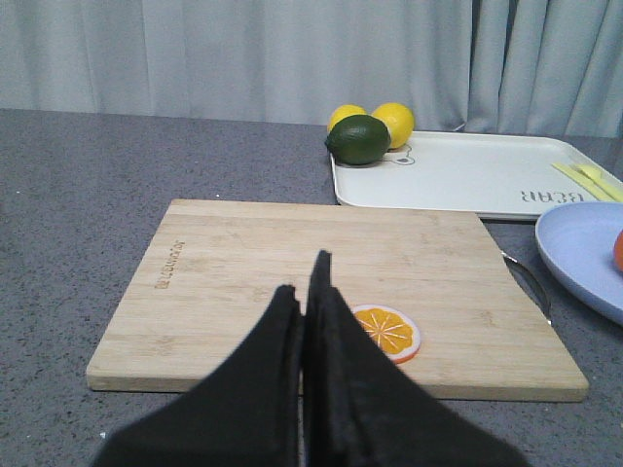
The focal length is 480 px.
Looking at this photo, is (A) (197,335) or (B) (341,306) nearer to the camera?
(B) (341,306)

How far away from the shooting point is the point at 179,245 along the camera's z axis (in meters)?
0.434

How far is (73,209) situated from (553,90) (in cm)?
73.9

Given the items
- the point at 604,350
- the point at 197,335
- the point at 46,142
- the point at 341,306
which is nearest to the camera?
the point at 341,306

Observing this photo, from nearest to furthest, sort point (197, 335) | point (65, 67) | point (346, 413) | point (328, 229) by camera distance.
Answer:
point (346, 413) → point (197, 335) → point (328, 229) → point (65, 67)

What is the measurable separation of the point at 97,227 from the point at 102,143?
0.787 feet

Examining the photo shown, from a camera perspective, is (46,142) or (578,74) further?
(578,74)

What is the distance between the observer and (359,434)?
6.4 centimetres

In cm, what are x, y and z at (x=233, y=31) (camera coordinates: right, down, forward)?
(-12.1, -27.6, 73.4)

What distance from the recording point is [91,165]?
24.17 inches

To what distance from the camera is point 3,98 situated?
780 mm

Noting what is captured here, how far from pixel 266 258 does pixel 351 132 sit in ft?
0.866

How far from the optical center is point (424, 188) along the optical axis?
60.6 cm

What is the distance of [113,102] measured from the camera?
2.569 ft

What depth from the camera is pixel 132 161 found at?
630mm

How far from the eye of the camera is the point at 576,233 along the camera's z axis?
510 mm

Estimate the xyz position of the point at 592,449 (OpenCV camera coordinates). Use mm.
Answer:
(171, 145, 293)

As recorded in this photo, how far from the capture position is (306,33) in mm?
740

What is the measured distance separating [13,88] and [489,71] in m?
0.763

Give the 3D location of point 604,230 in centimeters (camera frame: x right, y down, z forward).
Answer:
(31.4, 2.0, 51.7)

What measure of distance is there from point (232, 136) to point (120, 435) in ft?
2.311

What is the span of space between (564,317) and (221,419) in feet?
1.341

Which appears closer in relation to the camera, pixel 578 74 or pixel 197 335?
pixel 197 335
